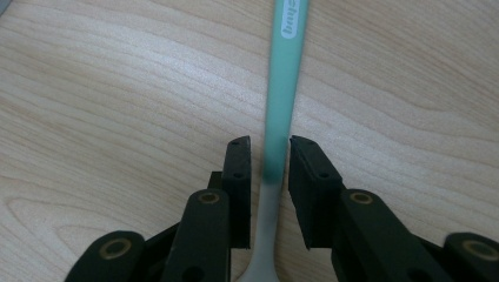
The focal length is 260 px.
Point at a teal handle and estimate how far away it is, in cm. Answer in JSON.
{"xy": [283, 68], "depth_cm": 11.4}
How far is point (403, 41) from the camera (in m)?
0.118
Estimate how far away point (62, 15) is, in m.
0.124
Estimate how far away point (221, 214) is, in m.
0.063
